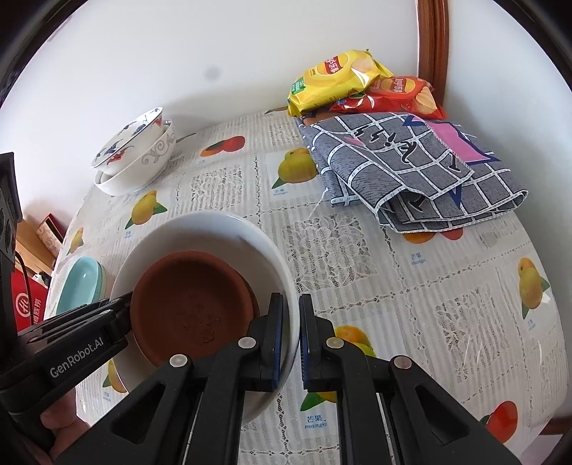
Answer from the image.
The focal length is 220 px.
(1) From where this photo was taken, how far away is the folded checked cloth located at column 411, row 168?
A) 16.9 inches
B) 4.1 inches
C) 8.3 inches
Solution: C)
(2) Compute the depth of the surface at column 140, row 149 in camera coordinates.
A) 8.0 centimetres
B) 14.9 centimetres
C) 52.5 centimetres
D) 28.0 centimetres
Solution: D)
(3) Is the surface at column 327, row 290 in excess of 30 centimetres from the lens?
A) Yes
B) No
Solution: B)
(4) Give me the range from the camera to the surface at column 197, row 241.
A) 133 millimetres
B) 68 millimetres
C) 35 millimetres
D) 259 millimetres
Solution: A)
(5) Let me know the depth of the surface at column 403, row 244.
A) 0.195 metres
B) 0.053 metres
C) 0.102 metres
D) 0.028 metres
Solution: A)
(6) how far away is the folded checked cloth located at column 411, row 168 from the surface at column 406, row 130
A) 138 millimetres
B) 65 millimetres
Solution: B)
